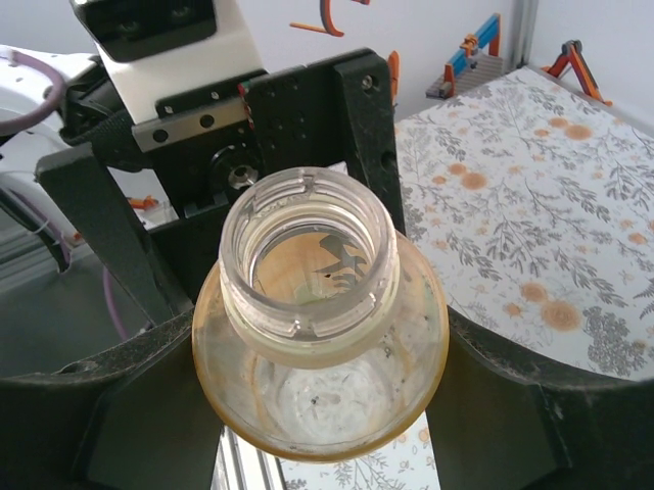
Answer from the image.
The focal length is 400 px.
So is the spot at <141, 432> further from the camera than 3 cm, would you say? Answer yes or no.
Yes
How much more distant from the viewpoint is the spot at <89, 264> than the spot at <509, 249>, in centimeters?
19.0 cm
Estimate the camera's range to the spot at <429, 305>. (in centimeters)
10.0 cm
